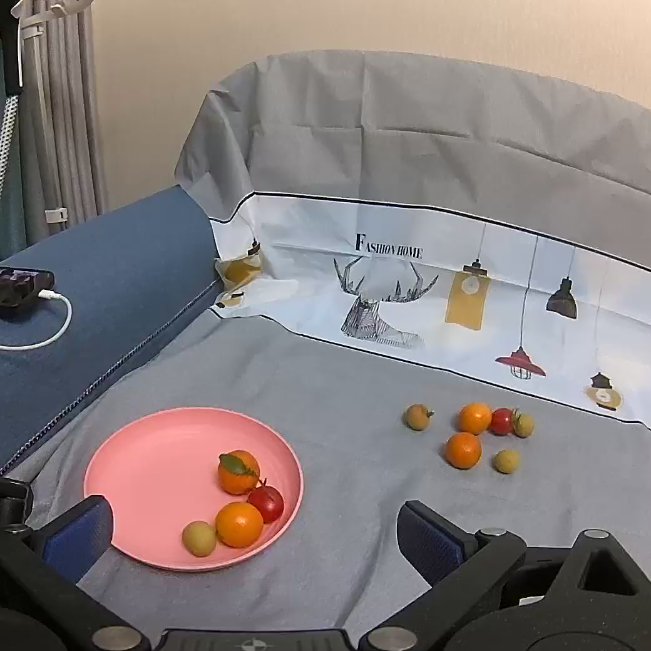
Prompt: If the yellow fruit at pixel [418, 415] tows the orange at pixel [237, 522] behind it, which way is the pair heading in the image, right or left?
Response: right

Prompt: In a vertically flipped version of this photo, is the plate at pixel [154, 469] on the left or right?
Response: left

